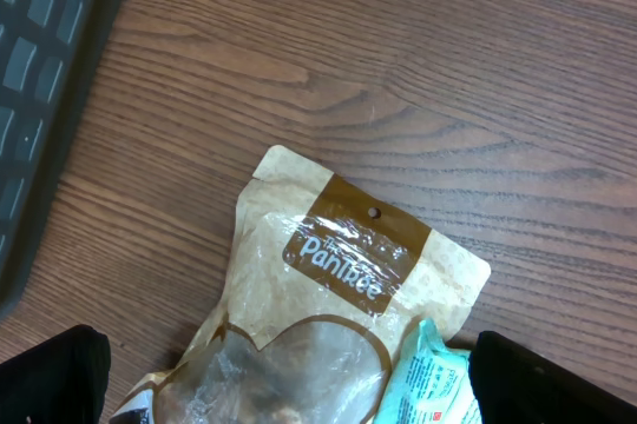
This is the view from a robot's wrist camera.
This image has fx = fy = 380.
Operator: In this picture, how far from the camera is the brown Panitee snack bag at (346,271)? (in cm)
Robot: 22.4 cm
Operator: For alignment with the brown Panitee snack bag, what lateral step should the arm take? (in cm)
Robot: 3.6 cm to the right
